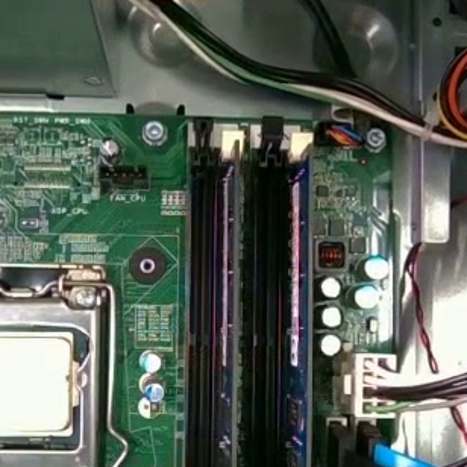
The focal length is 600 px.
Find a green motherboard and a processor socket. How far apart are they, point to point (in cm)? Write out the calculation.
Green motherboard: pixel (56, 162), depth ≈ 19.6 cm
Processor socket: pixel (25, 382), depth ≈ 18.7 cm
Offset across the image ≈ 7.1 cm
Depth offset = 19.6 - 18.7 = 0.9 cm
Total distance = √(offset across the image² + depth offset²) = √(7.1² + 0.9²) = 7.2 cm
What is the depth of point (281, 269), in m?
0.186
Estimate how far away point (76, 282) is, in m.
0.191
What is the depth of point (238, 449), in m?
0.190
